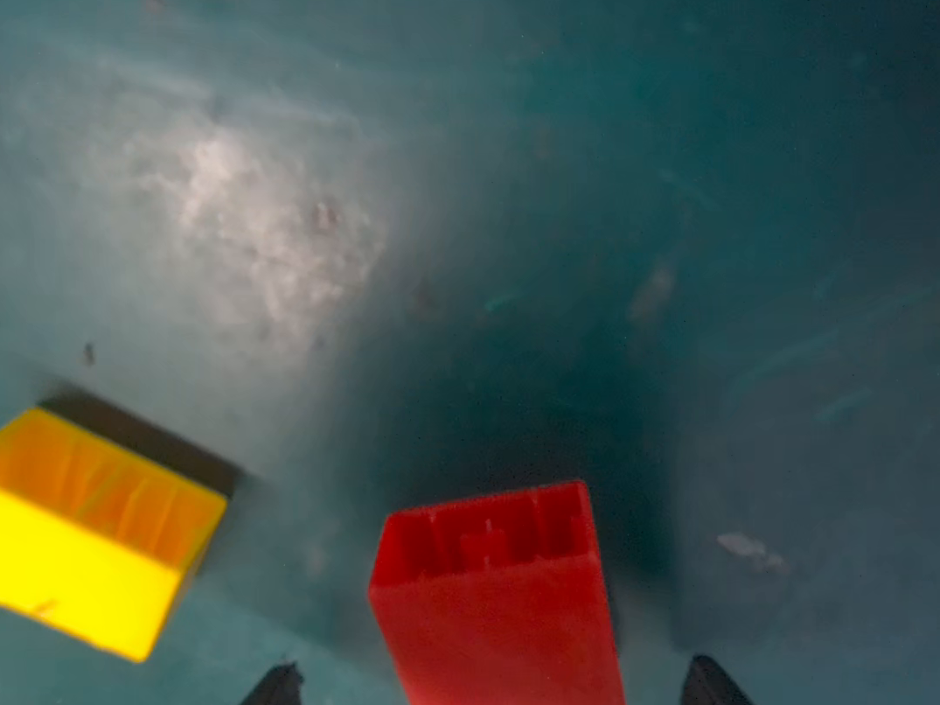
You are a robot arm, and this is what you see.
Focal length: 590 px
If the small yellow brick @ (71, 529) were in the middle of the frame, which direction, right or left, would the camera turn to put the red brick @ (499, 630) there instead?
right
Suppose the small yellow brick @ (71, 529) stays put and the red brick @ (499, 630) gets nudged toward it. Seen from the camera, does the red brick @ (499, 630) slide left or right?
left
